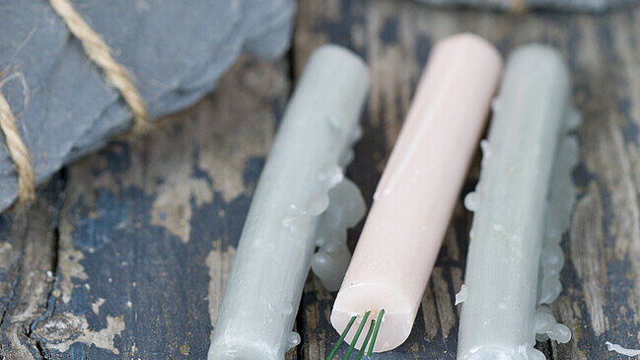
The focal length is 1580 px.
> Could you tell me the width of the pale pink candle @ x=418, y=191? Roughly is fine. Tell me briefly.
To grasp the pale pink candle @ x=418, y=191, the gripper must open about 19 millimeters.
